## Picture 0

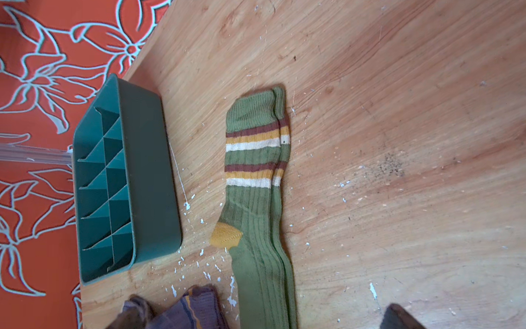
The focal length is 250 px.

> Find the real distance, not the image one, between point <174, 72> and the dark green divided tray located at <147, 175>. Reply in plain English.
In the real scene, point <174, 72> and the dark green divided tray located at <147, 175> are separated by 19.0 centimeters, point to point.
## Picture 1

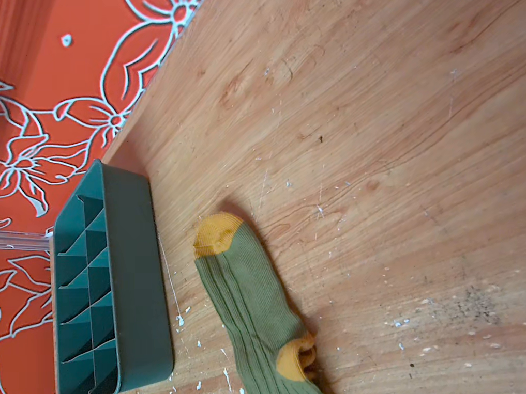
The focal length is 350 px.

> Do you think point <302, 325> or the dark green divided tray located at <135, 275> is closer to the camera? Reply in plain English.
Out of point <302, 325> and the dark green divided tray located at <135, 275>, closest to the camera is point <302, 325>.
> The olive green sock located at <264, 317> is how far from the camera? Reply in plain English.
Along the camera's viewing axis, the olive green sock located at <264, 317> is 33.4 centimeters out.
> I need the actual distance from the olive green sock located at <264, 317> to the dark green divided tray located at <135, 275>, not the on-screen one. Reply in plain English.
The olive green sock located at <264, 317> and the dark green divided tray located at <135, 275> are 19.1 centimeters apart.
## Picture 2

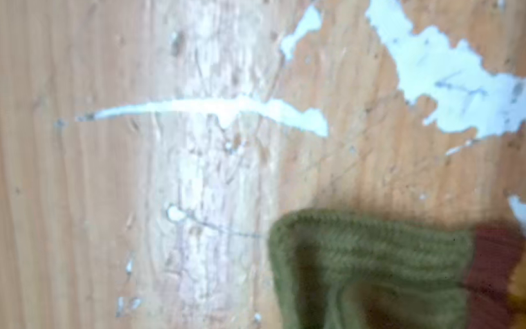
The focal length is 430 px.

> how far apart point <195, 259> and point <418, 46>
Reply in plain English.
Between point <195, 259> and point <418, 46>, the distance is 6.3 centimeters.
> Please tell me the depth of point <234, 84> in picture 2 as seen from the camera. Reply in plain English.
The photo places point <234, 84> in picture 2 at a depth of 9.2 centimeters.
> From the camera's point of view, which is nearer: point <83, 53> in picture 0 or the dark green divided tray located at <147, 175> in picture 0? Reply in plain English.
Comparing point <83, 53> in picture 0 with the dark green divided tray located at <147, 175> in picture 0, the nearer to the camera is the dark green divided tray located at <147, 175> in picture 0.
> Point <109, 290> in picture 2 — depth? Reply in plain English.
Point <109, 290> in picture 2 appears at a camera distance of 10.5 centimeters.
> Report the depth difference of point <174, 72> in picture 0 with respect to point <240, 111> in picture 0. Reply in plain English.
The distance from the camera to point <174, 72> in picture 0 exceeds that to point <240, 111> in picture 0 by 13.6 centimeters.
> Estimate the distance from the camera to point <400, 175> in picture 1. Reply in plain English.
Seen from the camera, point <400, 175> in picture 1 lies at a depth of 27.9 centimeters.
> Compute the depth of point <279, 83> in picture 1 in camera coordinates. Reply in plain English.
The depth of point <279, 83> in picture 1 is 37.1 centimeters.
